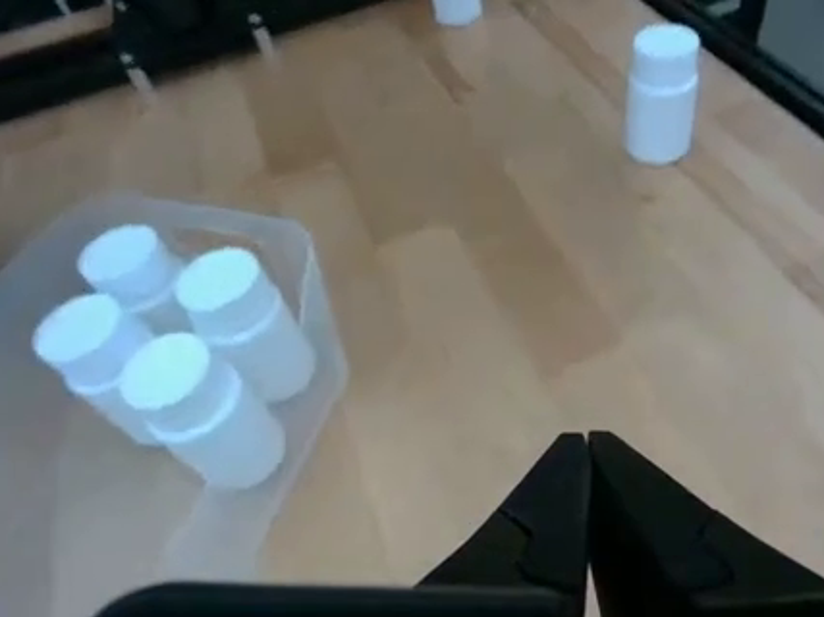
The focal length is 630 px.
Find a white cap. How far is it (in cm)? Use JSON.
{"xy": [662, 64], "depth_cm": 33.9}
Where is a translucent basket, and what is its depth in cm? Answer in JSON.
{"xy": [49, 517], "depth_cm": 28.6}
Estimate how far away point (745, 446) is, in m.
0.271
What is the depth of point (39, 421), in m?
0.321
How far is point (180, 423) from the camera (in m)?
0.239
